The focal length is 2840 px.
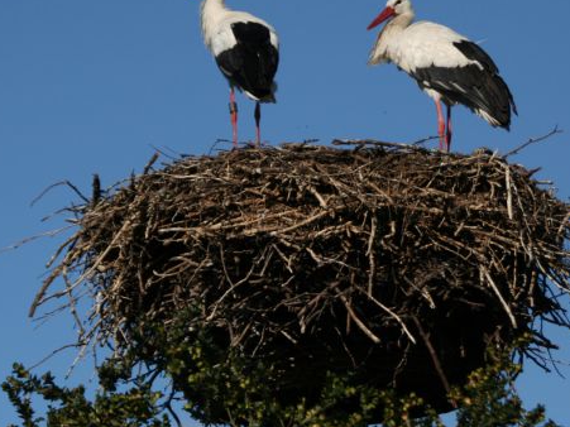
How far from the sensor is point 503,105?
23.7 metres

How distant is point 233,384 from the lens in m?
16.6

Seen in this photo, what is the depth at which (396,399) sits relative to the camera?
1813 centimetres

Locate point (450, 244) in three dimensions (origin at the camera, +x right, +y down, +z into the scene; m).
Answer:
(1.08, 0.20, 18.54)

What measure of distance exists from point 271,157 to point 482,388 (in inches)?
179

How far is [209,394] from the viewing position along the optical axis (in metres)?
16.5

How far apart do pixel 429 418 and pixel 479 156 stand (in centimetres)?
443

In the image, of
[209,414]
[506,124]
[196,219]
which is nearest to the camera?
[209,414]

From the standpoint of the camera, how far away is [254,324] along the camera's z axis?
732 inches

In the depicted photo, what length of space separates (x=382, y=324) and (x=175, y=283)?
1486 mm

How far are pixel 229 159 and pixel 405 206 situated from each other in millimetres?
1932

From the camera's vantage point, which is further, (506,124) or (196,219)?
(506,124)

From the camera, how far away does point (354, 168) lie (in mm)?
19228

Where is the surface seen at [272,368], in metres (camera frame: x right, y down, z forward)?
(-0.08, 0.97, 17.83)

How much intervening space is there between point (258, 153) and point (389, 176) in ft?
3.67

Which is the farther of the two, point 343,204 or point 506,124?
point 506,124

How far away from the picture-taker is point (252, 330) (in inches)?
732

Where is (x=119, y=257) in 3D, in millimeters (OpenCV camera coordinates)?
(-1112, 293, 19084)

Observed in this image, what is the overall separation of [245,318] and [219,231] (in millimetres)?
665

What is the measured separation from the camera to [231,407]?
16.9 metres

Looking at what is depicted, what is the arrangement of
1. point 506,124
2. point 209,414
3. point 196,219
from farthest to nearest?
point 506,124 > point 196,219 > point 209,414

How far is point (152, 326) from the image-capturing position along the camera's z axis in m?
16.9

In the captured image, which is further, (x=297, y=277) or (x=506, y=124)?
(x=506, y=124)
